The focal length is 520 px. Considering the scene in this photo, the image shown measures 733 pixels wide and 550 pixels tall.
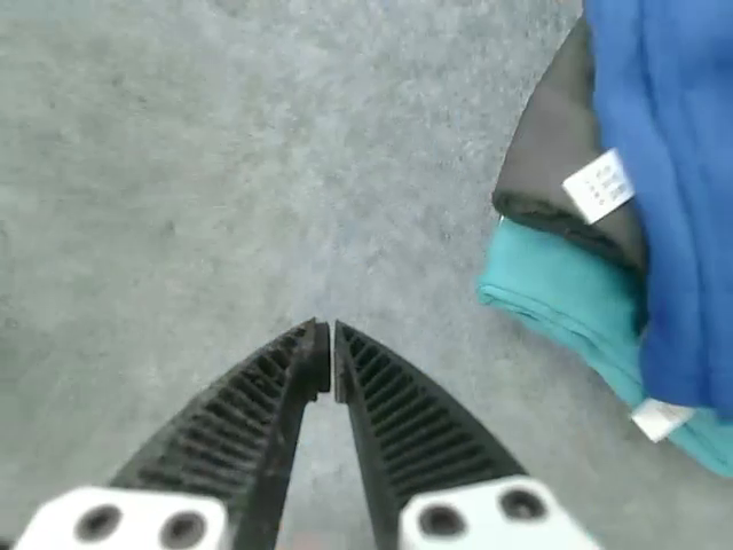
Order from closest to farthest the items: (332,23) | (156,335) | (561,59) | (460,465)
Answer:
(460,465) < (561,59) < (332,23) < (156,335)

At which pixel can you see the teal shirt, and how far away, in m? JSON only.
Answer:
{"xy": [573, 311], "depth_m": 0.166}

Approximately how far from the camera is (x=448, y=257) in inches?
8.62

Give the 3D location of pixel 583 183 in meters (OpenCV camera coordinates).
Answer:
(0.061, -0.024, 0.144)

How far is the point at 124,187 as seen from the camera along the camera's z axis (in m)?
0.213

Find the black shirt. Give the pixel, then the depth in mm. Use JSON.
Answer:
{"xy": [561, 150], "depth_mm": 149}

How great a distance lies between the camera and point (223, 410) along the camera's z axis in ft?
0.321

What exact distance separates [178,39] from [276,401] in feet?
0.526

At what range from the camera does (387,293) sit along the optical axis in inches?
8.75

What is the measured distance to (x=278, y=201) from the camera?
0.213m

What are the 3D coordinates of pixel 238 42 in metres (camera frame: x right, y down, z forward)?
(-0.047, -0.087, 0.201)

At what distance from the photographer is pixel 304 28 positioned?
0.200 metres

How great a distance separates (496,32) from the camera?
0.658 ft

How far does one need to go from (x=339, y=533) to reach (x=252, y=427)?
0.611ft

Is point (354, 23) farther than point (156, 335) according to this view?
No

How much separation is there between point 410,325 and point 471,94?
98 mm

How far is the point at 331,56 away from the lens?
0.202 metres

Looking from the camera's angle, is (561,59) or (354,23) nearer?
(561,59)

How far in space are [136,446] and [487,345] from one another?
0.166 metres

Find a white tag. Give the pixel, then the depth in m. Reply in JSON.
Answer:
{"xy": [598, 187], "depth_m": 0.143}
